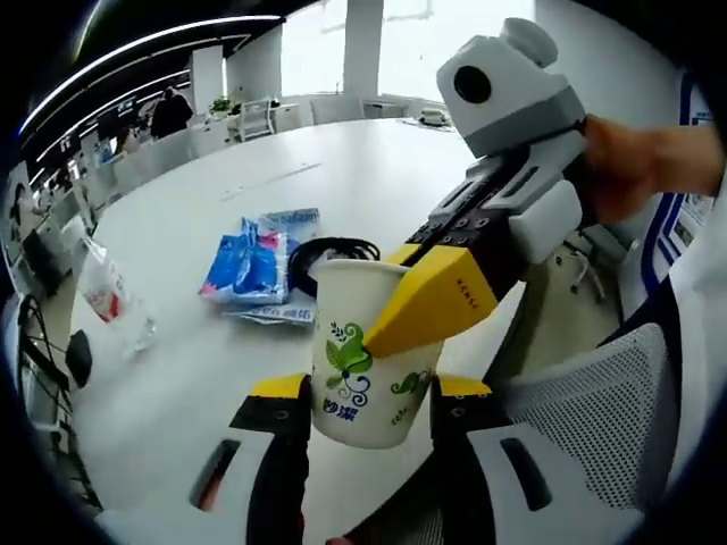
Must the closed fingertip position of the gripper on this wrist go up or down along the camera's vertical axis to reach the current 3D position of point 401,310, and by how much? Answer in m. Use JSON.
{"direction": "up", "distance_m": 0.038}

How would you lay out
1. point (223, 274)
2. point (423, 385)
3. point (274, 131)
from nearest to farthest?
point (423, 385), point (223, 274), point (274, 131)

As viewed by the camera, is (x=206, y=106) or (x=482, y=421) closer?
(x=482, y=421)

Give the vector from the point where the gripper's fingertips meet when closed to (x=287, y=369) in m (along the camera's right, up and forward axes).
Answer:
(-0.074, -0.041, 0.075)

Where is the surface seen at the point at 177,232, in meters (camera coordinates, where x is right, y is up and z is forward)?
(-0.377, 0.075, 0.352)

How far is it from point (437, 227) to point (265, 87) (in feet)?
17.784

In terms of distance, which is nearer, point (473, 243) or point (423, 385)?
point (473, 243)

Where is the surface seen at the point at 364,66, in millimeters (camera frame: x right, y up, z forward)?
(-86, 2588, 2227)

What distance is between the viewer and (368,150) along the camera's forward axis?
0.724 meters

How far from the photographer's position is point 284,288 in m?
0.250

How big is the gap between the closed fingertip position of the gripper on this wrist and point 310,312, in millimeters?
125

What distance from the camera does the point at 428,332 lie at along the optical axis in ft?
0.254

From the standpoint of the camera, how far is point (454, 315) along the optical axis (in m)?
0.075

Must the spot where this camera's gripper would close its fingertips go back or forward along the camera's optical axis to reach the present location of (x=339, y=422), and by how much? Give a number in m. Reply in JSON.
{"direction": "back", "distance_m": 0.037}

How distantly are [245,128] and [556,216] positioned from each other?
353.9 centimetres

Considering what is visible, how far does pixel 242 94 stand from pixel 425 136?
5.505 meters

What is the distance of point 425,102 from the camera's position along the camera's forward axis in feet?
6.906

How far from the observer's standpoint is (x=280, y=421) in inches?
2.51

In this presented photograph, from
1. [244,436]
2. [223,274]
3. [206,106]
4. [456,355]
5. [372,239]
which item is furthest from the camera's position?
[206,106]

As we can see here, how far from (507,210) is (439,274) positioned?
35 mm

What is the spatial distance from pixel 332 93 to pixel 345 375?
3.804 meters

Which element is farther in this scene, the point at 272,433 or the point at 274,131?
the point at 274,131

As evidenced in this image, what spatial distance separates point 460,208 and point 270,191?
46.7 cm

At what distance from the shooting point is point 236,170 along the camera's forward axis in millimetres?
581

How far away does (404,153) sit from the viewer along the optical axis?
0.724m

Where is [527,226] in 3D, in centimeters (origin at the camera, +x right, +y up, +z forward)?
(5.2, 1.5, 6.7)

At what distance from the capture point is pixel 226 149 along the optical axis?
824mm
